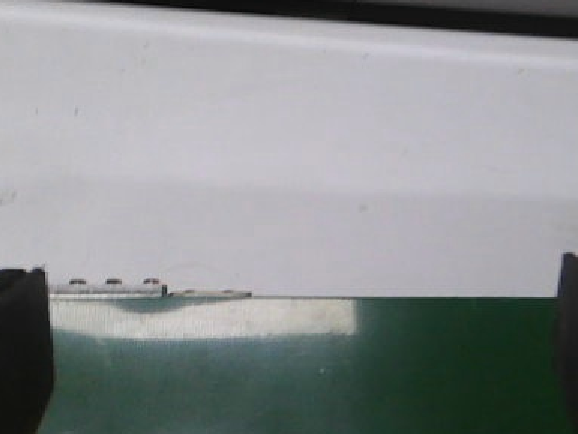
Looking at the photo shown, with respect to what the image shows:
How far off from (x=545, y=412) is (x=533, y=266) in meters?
0.11

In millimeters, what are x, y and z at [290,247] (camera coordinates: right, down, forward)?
(1, 15, 371)

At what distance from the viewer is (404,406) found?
0.28m

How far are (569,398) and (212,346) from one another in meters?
0.20

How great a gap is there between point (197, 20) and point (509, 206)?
20.3cm

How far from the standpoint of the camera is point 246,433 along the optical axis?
275 mm

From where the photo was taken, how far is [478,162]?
407mm

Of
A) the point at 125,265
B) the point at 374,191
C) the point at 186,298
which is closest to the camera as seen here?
the point at 186,298

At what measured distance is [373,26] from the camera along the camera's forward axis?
43.2cm

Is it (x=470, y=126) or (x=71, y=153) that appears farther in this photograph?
(x=470, y=126)

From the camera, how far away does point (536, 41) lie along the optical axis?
0.45 meters

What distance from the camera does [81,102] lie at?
15.14 inches

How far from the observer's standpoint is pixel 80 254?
1.163 feet

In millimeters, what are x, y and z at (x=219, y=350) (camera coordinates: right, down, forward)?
(-26, 50, 283)

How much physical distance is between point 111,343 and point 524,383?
0.520ft

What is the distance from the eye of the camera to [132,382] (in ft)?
0.90

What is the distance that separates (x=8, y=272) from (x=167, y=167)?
0.943ft

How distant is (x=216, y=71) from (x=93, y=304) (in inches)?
6.70

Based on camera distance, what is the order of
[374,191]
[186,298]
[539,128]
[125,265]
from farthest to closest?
1. [539,128]
2. [374,191]
3. [125,265]
4. [186,298]

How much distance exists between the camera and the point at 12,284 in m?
0.09

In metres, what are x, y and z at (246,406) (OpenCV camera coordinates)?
(-0.015, 0.068, 0.278)

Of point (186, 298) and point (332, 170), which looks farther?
point (332, 170)

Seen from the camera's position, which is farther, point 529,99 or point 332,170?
point 529,99
